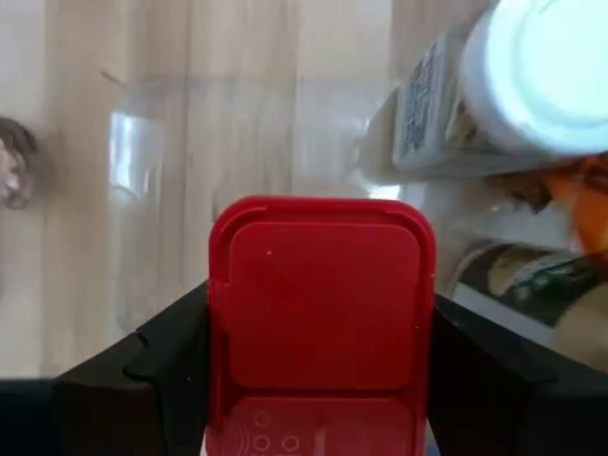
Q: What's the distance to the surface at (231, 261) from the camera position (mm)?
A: 81 millimetres.
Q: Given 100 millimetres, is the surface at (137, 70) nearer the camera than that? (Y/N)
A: N.
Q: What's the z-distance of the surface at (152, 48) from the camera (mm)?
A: 205 millimetres.
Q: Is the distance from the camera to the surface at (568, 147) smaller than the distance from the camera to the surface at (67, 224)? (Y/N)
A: Y.
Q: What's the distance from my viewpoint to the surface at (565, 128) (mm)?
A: 97 millimetres.
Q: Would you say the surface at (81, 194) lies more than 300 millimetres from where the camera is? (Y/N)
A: N.
